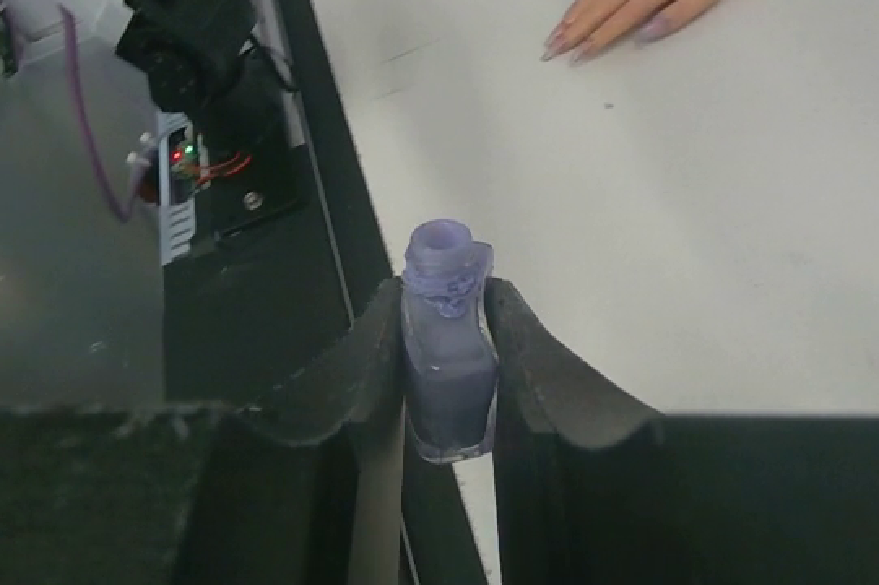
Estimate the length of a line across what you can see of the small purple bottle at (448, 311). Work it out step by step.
True span ≈ 4.5 cm
Endpoints: (444, 221), (455, 461)
Span in the image = sqrt((455 - 444)^2 + (461 - 221)^2) = 240 px
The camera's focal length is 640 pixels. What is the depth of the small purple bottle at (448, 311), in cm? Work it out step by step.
Distance = focal length * true span / span in the image = 640 * 4.5 / 240 = 12.0 cm
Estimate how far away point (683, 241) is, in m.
0.390
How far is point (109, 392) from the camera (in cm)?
42.1
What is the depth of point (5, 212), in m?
0.552
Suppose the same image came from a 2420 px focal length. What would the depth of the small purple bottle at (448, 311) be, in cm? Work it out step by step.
Distance = focal length * true span / span in the image = 2420 * 4.5 / 240 = 45.4 cm
